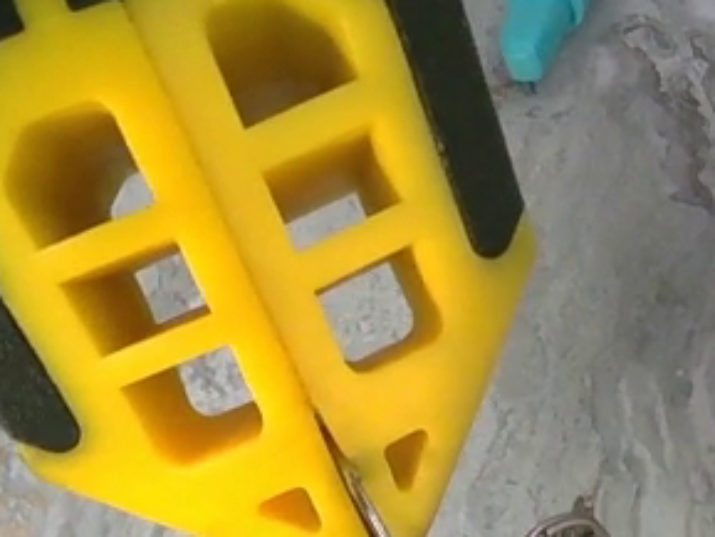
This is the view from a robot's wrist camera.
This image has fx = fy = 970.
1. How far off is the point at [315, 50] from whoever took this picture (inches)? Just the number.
3.4
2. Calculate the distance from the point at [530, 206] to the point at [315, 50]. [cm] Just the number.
27.0
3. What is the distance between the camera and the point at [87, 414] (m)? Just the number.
0.086
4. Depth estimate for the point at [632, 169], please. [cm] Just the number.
35.5
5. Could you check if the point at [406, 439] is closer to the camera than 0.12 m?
Yes.
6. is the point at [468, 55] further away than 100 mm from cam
No.
